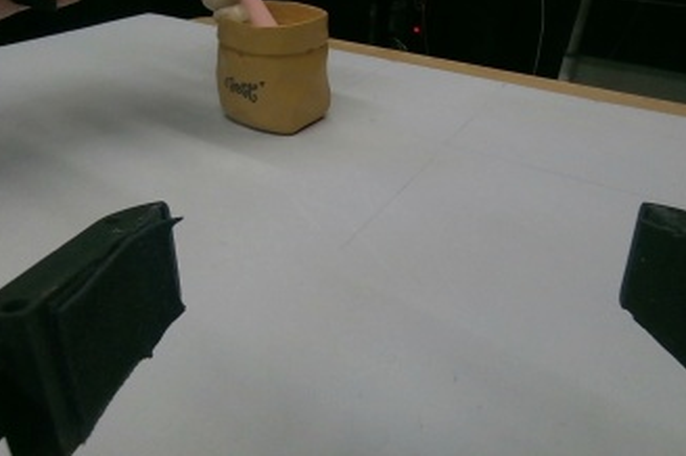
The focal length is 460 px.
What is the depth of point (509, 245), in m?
0.230
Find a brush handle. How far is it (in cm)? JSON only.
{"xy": [252, 1], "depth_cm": 31.0}
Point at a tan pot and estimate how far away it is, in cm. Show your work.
Position in the image: (275, 88)
Opposite edges: (218, 67), (325, 67)
Span in pixels = 325 − 218 = 107 px
Actual span ≈ 7.5 cm
Depth = focal length × actual span ÷ span in pixels = 460 × 7.5 ÷ 107 = 32.2 cm
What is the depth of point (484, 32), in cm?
168.4
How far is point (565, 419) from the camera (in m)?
0.154
